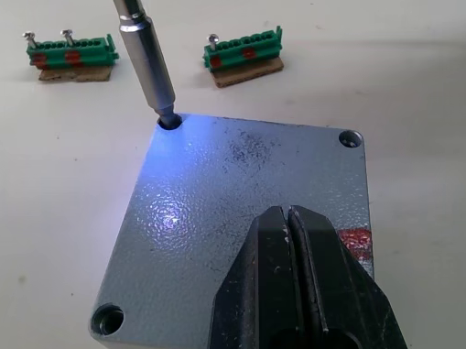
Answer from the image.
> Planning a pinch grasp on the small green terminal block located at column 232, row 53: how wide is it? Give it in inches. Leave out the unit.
0.6
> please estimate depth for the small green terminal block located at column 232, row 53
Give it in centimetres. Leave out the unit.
20.5
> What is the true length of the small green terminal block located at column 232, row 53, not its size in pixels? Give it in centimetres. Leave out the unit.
4.6
